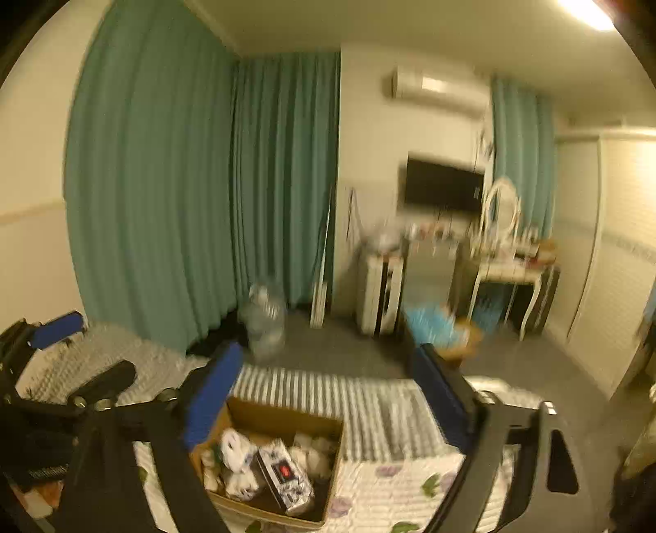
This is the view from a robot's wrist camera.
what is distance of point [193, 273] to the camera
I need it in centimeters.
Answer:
I'd say 144.4 centimeters.
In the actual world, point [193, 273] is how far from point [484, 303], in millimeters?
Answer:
Around 2170 millimeters, point to point.
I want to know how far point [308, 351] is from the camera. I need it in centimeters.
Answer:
166.1 centimeters from the camera.
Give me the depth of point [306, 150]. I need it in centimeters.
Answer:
Close to 181.9 centimeters.
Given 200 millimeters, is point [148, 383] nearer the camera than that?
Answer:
No
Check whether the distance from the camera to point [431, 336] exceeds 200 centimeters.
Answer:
No
